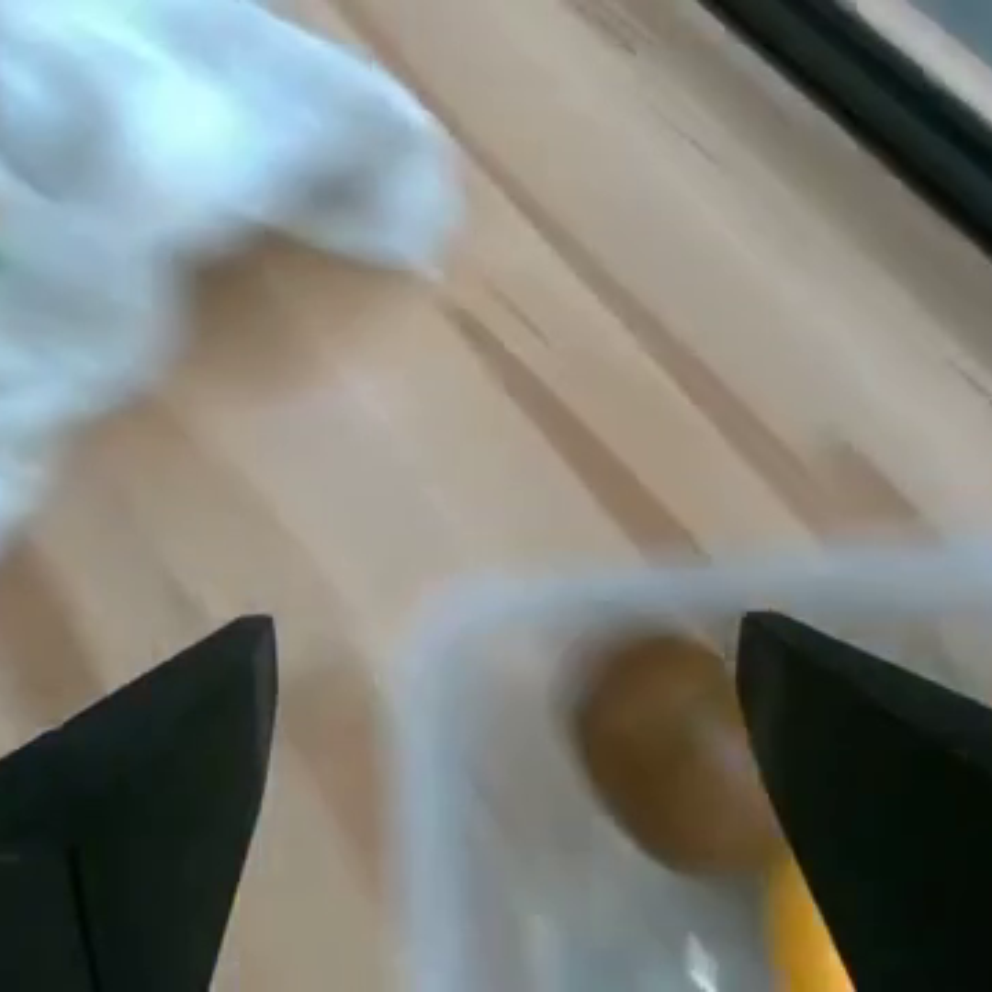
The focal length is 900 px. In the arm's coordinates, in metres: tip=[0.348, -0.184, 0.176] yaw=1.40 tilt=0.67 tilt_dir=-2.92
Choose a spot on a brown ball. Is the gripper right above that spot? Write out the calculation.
Brown ball: at (670, 745)
Going straight down, the gripper lands at: (620, 691)
Offset right in the picture ≈ 0.013 m
Offset up in the picture ≈ -0.014 m
Picture right, in the arm's axes = (cos(yaw), sin(yaw)) = (cos(1.40), sin(1.40)) = (0.170, 0.985)
Picture up, in the arm's axes = (-sin(yaw), cos(yaw)) = (-0.985, 0.170)
Move = offset right × picture right + offset up × picture up = 0.013 × (0.170, 0.985) + (-0.014) × (-0.985, 0.170) = (0.016, 0.010) m
New position = tip + move = (0.348, -0.184) + (0.016, 0.010) = (0.364, -0.174) m
Distance to move = √(0.016² + 0.010²) = 0.019 m
Lined up (within 0.02 m)? 0.019 < 0.02, so yes
